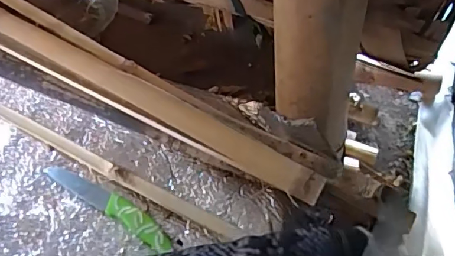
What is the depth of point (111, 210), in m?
0.47
